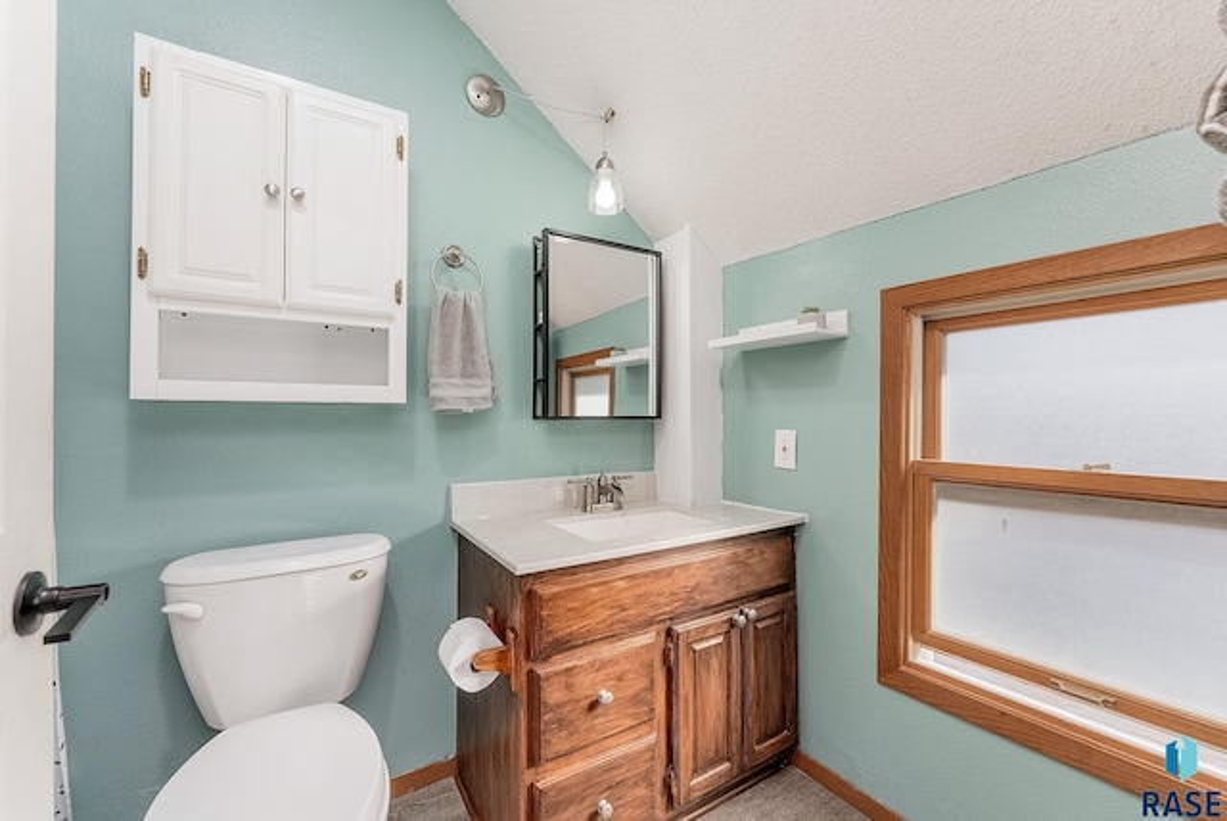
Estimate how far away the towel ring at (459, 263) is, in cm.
168.8
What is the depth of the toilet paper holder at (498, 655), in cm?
125.9
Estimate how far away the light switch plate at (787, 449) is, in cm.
181.5
